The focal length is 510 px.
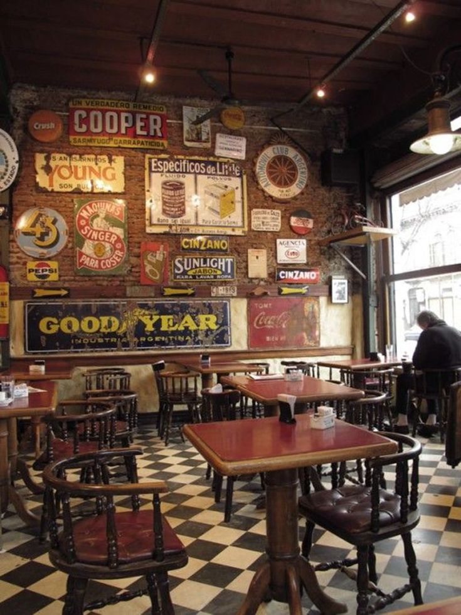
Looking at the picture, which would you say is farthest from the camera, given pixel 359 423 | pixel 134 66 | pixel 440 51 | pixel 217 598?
pixel 134 66

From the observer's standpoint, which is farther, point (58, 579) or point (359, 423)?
point (359, 423)

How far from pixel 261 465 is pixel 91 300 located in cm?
552

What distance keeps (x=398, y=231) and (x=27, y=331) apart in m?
5.62

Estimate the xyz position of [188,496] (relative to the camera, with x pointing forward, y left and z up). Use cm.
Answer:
(411, 34, -153)

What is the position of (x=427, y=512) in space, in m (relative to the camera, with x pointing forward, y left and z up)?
(3.64, -1.41, -1.47)

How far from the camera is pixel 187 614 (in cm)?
239

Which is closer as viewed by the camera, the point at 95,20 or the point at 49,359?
the point at 95,20

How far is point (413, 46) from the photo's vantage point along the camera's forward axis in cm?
620

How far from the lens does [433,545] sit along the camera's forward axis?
122 inches

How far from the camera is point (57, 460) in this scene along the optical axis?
85.5 inches

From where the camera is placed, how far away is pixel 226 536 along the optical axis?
3.29 metres

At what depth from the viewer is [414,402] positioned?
682cm

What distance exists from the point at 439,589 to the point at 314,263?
575 cm

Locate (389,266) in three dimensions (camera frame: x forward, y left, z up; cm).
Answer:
(795, -249, 64)

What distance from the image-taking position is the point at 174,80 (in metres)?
6.99

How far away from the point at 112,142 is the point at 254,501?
5287 millimetres

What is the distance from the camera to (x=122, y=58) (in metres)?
6.34

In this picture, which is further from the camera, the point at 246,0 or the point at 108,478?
the point at 246,0

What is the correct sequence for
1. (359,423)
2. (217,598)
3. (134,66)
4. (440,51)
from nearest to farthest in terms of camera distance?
(217,598) → (359,423) → (440,51) → (134,66)

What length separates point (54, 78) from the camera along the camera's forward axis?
268 inches

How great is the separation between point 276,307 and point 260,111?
9.86ft

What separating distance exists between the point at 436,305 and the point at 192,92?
15.2 feet
